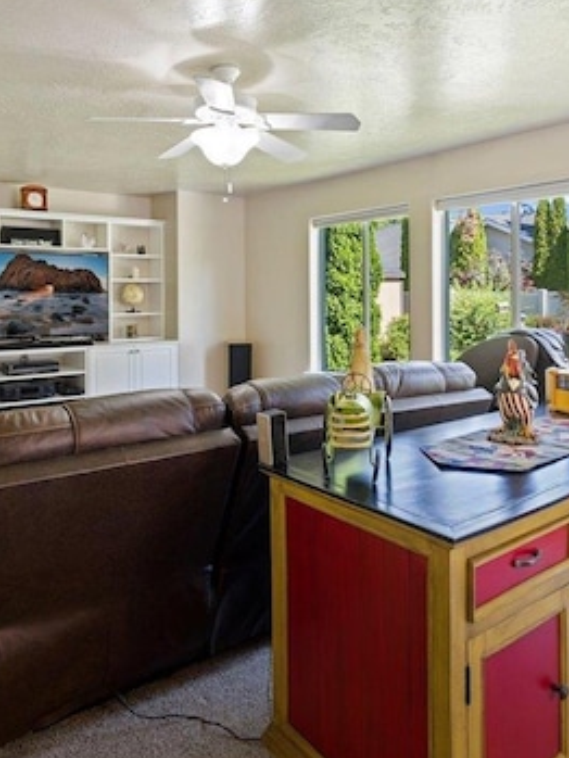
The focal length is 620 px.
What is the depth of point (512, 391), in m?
2.06
